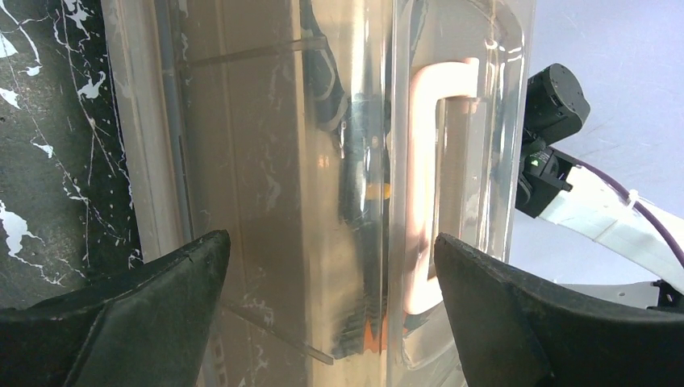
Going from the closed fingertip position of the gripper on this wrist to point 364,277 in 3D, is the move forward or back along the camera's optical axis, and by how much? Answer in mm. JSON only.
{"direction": "back", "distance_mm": 21}

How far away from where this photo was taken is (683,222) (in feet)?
1.207

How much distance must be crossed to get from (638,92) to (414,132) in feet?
2.218

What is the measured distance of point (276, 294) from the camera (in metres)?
0.137

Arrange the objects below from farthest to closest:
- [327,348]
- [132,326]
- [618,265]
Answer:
1. [618,265]
2. [327,348]
3. [132,326]

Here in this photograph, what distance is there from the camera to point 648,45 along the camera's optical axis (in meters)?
0.550

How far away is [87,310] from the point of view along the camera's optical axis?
0.213ft

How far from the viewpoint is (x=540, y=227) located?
797mm

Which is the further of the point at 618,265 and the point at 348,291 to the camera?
the point at 618,265

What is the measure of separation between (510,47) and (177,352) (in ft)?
0.702

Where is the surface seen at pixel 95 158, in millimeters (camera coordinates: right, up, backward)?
(-166, 27, -239)

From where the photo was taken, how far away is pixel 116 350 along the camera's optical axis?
7.3cm

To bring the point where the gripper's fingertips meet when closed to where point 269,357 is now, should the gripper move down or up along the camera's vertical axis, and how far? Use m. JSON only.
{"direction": "down", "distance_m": 0.052}

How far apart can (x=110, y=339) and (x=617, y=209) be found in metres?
0.475

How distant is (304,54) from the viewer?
10.5cm

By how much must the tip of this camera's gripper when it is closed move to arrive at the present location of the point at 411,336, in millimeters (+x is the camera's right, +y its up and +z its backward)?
(36, -44, -4)

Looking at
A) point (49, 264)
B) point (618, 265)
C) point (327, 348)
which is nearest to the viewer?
point (327, 348)

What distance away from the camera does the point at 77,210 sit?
23.5 centimetres

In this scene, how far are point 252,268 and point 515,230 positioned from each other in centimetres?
83.3

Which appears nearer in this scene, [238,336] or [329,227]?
[329,227]

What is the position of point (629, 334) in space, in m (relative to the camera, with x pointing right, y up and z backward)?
(0.043, -0.020, -0.051)

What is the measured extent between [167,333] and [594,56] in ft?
2.493

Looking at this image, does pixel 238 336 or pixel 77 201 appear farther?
pixel 77 201

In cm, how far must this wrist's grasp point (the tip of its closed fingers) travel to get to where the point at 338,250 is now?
2.8

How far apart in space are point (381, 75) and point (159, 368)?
0.106 meters

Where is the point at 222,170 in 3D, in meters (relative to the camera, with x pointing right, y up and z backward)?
(-0.046, 0.011, -0.142)

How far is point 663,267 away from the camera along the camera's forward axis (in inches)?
14.70
